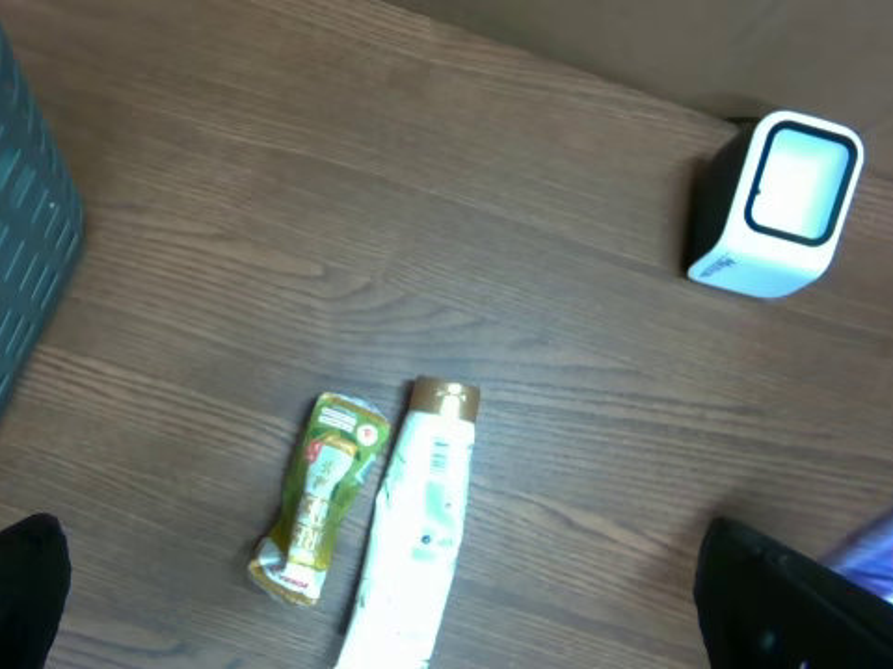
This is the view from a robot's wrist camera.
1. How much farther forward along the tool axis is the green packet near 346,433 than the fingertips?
Approx. 25.9 centimeters.
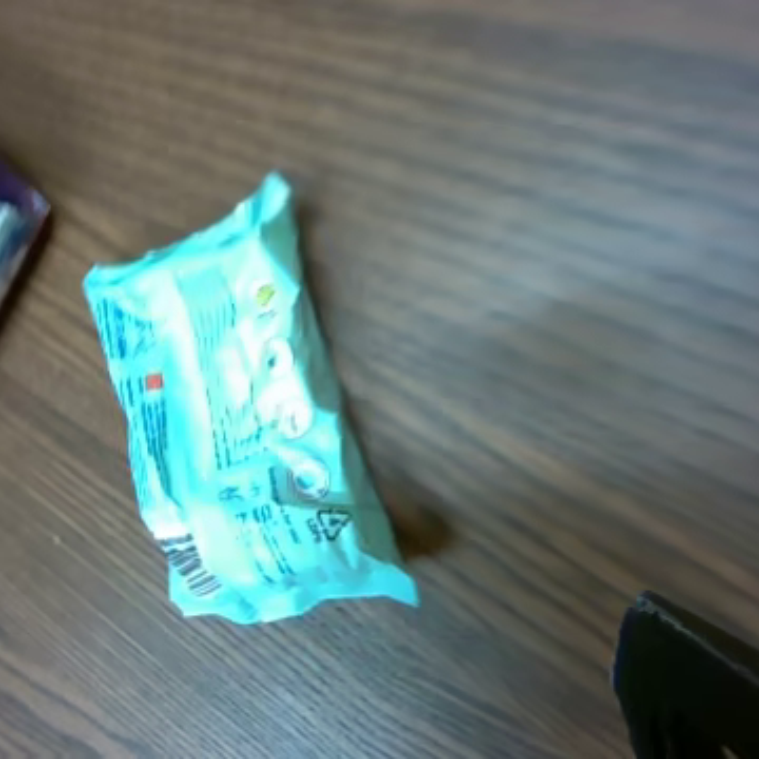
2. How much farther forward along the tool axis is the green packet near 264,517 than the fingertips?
Approx. 8.4 centimeters.
